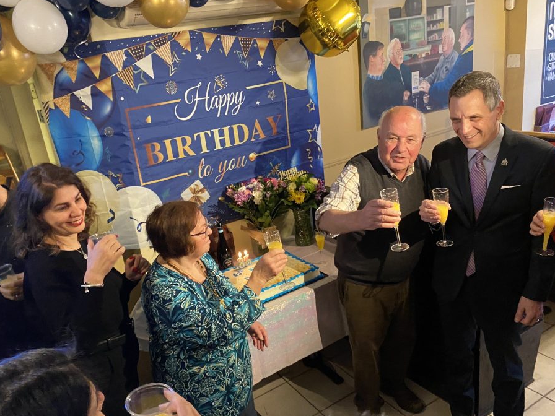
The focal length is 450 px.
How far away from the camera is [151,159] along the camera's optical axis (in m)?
2.57

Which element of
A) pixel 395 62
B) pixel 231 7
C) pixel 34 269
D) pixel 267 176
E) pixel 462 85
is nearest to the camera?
pixel 34 269

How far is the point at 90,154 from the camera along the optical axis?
95.2 inches

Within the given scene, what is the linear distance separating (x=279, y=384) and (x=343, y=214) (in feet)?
4.93

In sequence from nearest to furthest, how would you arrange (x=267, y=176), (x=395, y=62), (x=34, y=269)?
1. (x=34, y=269)
2. (x=267, y=176)
3. (x=395, y=62)

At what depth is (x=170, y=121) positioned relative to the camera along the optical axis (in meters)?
2.60

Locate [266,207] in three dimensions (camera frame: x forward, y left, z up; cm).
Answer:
(293, 8, 0)

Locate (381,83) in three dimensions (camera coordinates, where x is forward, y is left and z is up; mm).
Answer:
(4098, -946, 1127)

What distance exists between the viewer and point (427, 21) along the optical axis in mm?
4273

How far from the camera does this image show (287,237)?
3277 mm

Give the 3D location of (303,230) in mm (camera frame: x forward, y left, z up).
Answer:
(3061, -179, -155)

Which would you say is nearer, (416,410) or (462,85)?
(462,85)

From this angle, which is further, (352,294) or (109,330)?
(352,294)

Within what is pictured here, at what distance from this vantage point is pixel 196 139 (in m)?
2.73

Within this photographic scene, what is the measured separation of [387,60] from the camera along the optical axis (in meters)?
4.08

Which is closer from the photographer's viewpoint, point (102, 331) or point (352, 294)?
point (102, 331)

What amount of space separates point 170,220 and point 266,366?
1198 millimetres

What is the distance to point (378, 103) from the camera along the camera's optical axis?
4135mm

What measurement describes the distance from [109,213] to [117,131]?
468 mm

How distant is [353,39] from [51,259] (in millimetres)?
2176

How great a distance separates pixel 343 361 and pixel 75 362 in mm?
2418

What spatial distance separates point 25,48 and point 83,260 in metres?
1.03

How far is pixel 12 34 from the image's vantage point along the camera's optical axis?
1963 mm
